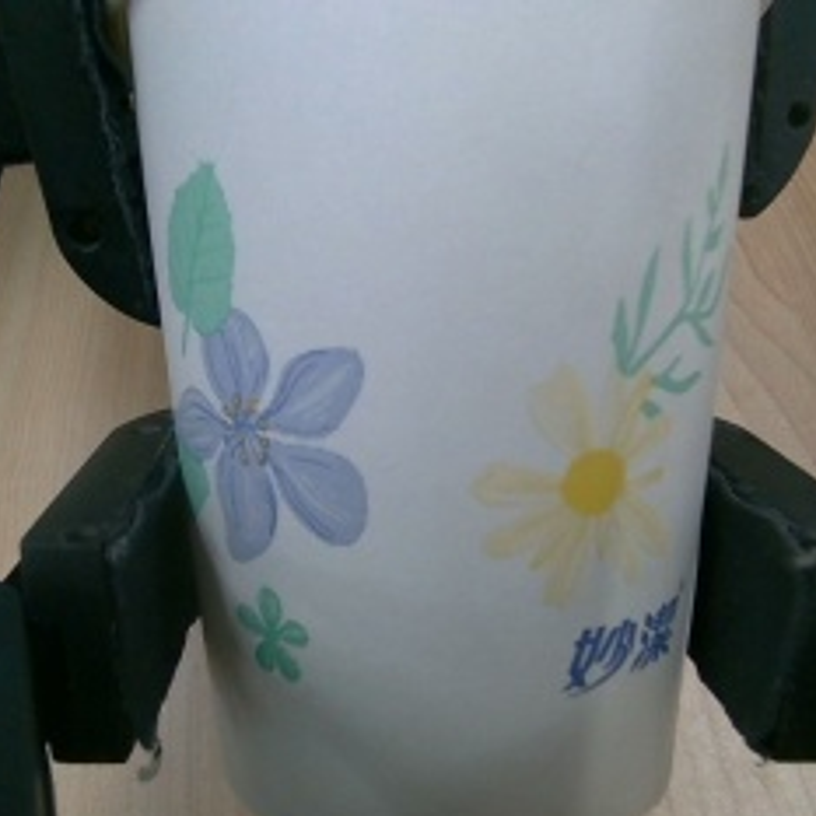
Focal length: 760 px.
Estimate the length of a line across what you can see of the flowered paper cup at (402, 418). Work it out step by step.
True size ≈ 4.6 cm
Edge pixels: (176, 418), (709, 418)
Size in pixels = 709 - 176 = 533 px
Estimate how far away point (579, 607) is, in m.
0.060
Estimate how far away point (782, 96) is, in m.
0.087
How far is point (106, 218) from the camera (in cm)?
8.0
